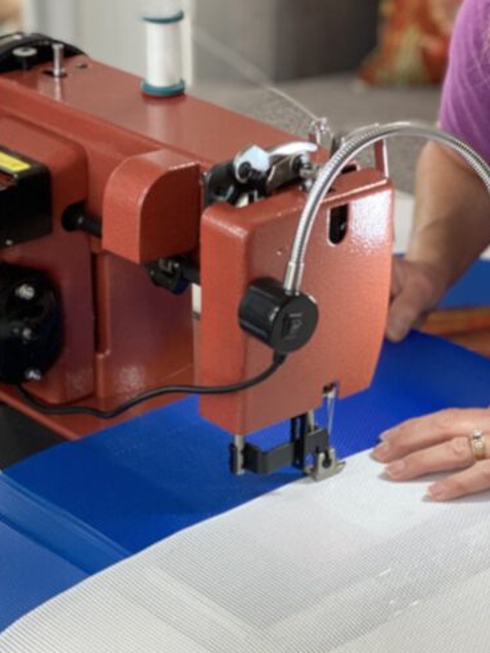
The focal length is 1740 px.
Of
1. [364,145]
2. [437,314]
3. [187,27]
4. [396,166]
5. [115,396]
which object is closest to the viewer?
[364,145]

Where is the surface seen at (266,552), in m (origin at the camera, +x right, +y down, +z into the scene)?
(0.02, 0.17, 1.29)

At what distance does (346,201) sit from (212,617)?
0.31 metres

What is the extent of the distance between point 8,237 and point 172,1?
2356mm

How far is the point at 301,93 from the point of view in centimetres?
331

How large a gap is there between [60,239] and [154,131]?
121 mm

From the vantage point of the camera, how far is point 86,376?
1480 mm

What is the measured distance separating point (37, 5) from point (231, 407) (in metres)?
2.65

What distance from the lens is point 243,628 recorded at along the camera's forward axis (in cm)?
120

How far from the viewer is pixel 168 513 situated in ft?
4.42

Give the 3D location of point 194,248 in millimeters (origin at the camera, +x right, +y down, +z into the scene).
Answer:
(-39, -59, 1334)

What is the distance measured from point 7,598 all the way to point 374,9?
2456 millimetres

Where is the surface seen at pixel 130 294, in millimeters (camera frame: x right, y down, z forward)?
(-95, -26, 1459)

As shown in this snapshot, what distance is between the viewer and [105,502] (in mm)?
1360

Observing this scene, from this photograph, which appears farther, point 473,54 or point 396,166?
point 396,166

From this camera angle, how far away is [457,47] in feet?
5.68

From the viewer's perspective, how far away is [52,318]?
1436 millimetres

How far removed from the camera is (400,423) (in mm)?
1482

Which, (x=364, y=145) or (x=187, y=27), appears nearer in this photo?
(x=364, y=145)

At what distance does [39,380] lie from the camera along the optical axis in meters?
1.48

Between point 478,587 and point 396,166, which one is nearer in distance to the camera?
point 478,587

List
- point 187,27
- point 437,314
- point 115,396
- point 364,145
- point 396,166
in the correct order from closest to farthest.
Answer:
1. point 364,145
2. point 115,396
3. point 437,314
4. point 396,166
5. point 187,27

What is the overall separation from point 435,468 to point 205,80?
2375 mm
